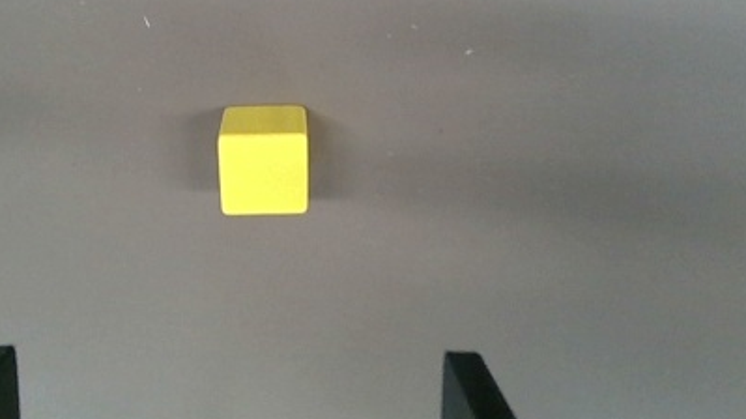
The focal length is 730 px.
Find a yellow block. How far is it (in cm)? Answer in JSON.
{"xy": [262, 139], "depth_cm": 39.8}
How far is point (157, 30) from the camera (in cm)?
43.1
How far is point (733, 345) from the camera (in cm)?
49.1
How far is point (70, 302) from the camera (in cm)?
49.8
